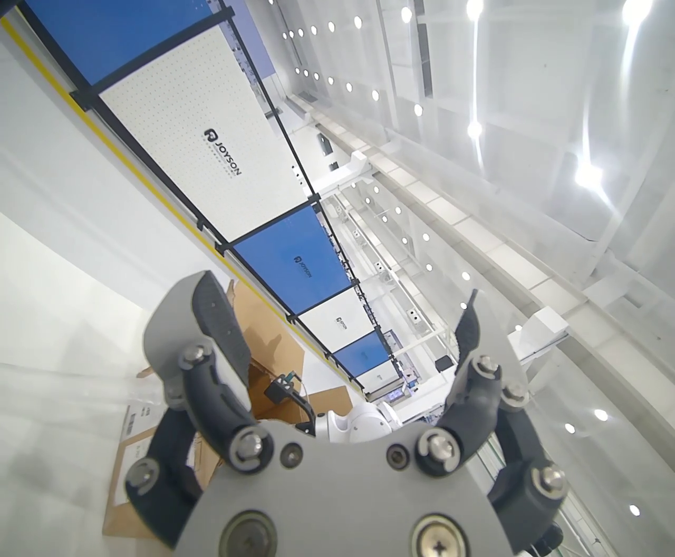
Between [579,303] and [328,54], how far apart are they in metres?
9.824

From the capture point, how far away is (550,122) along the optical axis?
13.049 feet

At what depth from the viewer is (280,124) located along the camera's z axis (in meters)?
2.088

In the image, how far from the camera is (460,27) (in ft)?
14.114

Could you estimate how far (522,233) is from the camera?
5.478 meters

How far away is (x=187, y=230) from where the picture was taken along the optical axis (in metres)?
2.137

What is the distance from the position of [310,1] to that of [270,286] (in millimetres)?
9428

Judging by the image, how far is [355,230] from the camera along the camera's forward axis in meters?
8.708

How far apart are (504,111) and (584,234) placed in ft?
9.025

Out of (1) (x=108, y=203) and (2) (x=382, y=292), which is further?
(2) (x=382, y=292)

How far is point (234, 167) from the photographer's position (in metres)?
2.140

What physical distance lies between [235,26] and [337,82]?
8404 mm

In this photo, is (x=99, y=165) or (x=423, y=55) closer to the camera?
(x=99, y=165)

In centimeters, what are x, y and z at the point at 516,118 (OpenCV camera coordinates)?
(315.8, -294.2, 442.8)

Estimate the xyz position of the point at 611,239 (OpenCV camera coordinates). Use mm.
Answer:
(4546, -668, 3966)

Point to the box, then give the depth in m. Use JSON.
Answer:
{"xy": [274, 343], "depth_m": 0.573}

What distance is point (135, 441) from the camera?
13.05 inches

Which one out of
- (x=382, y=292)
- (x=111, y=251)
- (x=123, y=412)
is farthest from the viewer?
(x=382, y=292)
